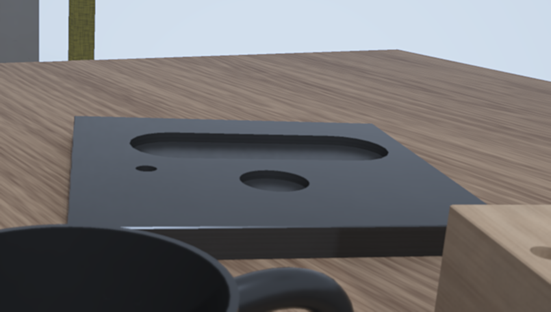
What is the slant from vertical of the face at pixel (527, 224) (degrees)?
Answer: 90
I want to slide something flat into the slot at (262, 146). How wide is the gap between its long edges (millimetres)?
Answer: 54
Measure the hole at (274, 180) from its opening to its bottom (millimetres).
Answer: 5
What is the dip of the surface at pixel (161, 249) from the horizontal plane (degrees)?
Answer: 89
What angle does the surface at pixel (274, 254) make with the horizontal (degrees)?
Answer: 90
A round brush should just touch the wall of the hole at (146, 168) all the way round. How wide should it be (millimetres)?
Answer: 11
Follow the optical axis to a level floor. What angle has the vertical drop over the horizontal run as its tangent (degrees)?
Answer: 15
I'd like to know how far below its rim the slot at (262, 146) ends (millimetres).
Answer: 6
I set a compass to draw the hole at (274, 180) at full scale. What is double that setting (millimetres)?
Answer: 35
